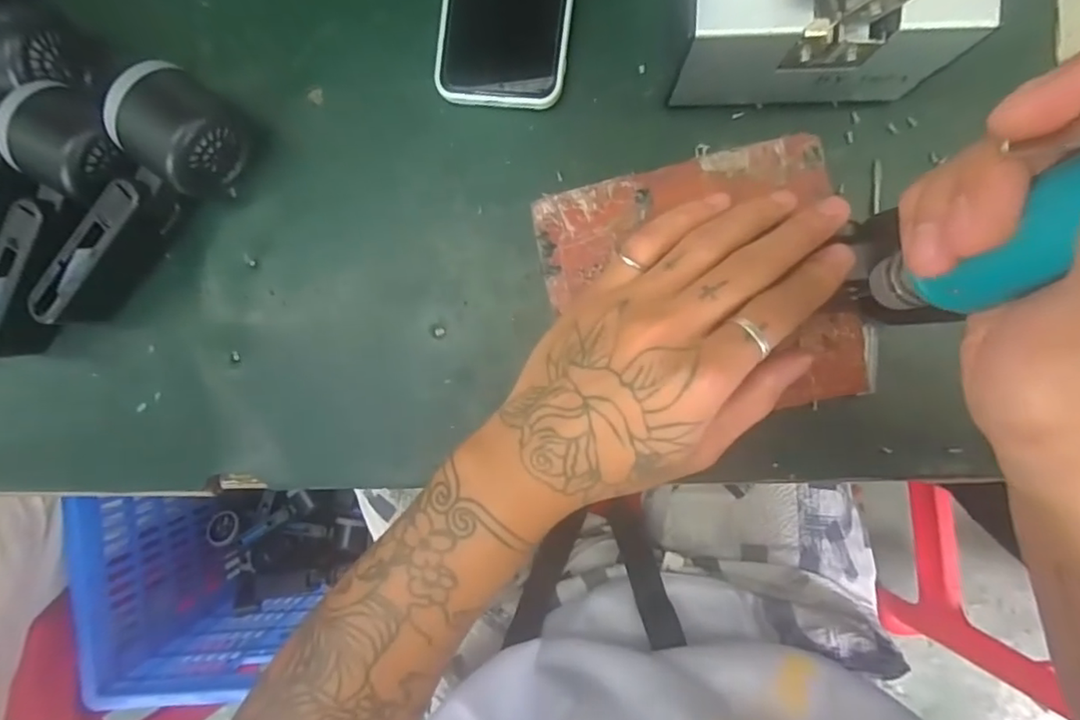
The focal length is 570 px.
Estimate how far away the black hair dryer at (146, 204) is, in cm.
33.4
